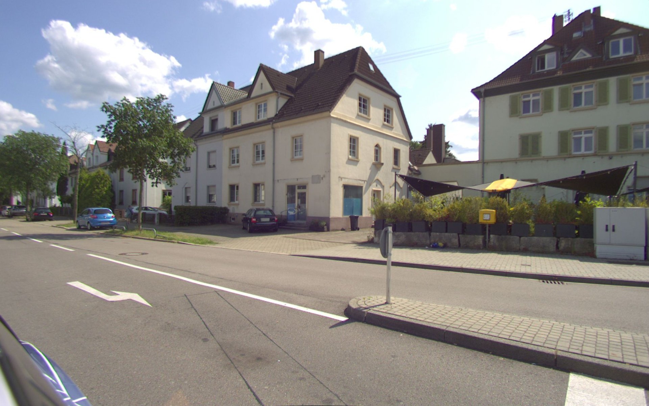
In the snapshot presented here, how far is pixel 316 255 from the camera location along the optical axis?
11.6 m

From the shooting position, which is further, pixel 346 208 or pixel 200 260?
pixel 346 208

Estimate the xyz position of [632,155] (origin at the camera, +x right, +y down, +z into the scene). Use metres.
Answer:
(19.54, -2.84, 21.07)

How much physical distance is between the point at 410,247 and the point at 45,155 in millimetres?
46054

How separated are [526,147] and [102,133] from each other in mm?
27750

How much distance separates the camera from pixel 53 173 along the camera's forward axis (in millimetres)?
42931

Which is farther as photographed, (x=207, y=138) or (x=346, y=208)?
(x=207, y=138)

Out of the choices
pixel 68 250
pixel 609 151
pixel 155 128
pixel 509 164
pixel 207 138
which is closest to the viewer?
pixel 68 250

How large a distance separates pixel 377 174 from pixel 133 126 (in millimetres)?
15892

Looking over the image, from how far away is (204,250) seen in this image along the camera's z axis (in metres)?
13.0

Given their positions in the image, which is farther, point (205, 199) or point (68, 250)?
point (205, 199)

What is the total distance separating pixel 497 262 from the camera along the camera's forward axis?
938 centimetres

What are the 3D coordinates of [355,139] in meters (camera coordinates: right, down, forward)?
(2.44, -4.13, 22.91)

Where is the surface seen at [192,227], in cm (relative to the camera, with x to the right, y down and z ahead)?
(-981, 190, 2609)

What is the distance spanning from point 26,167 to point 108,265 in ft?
150

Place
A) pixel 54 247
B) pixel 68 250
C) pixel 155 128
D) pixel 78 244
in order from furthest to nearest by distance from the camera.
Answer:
pixel 155 128, pixel 78 244, pixel 54 247, pixel 68 250

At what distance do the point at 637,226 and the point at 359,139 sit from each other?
1558cm

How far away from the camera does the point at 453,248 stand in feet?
40.6

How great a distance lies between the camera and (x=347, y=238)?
17.9 meters

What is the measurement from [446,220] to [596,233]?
4.43 metres

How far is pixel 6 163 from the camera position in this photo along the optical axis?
38.6 m

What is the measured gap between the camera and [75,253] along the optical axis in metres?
11.2

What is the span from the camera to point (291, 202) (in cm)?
2443
